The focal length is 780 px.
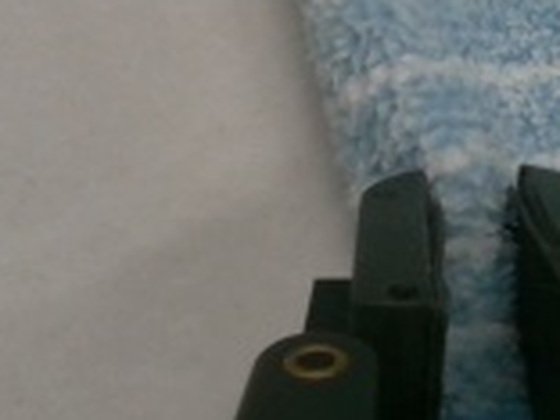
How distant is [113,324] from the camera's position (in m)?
0.115

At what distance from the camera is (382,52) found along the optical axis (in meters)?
0.107

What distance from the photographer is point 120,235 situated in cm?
12.0

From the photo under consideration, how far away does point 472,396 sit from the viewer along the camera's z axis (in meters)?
0.091

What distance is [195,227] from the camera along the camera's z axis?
0.395ft

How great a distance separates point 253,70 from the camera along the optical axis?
5.11 inches

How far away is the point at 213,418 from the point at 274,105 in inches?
1.93

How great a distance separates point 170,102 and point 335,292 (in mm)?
56

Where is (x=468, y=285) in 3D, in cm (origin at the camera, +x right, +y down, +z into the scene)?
(2.4, 0.9, 9.5)

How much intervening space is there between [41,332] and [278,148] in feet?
0.142

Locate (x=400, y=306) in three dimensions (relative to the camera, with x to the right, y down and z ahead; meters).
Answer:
(0.011, 0.009, 0.072)

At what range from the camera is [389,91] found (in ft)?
0.341

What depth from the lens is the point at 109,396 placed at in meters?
0.112

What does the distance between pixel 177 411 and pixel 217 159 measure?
0.125ft

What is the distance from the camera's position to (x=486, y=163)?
4.10 inches

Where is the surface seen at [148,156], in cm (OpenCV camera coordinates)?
(-2.0, -0.8, 12.4)
